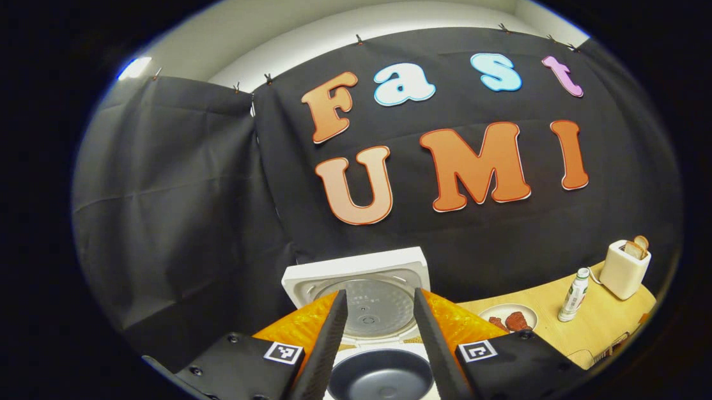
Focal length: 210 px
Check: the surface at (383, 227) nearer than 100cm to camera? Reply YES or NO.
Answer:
YES
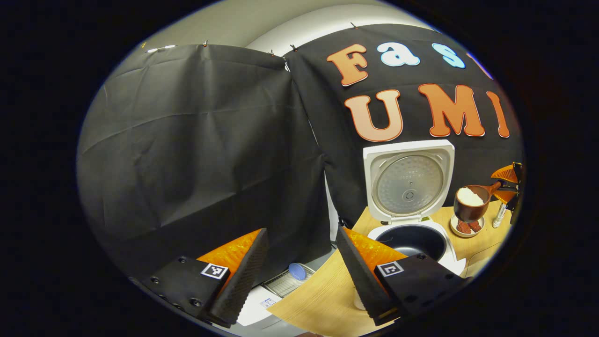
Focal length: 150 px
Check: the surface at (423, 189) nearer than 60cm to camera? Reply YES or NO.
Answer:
YES
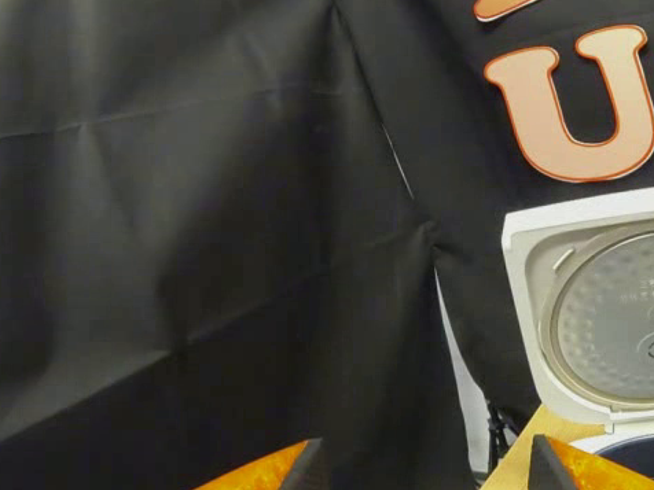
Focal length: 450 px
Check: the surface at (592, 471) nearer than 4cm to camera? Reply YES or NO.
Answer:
NO
